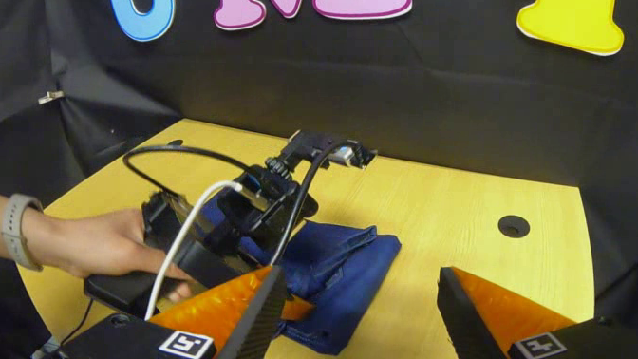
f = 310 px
more distant: the spot at x=596, y=251 or the spot at x=253, y=66: the spot at x=253, y=66
the spot at x=433, y=103 depth from viewpoint: 444 mm
point-to-point distance the spot at x=433, y=103–the spot at x=596, y=251: 440 mm
